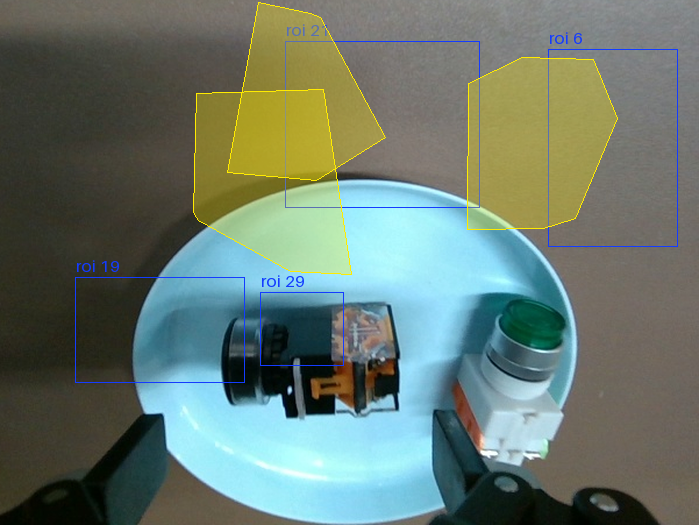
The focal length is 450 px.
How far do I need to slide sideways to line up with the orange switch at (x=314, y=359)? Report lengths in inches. Right 0.2 inches.
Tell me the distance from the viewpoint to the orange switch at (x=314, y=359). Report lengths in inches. 6.4 inches.
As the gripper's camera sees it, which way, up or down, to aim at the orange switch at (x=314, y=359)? Up.
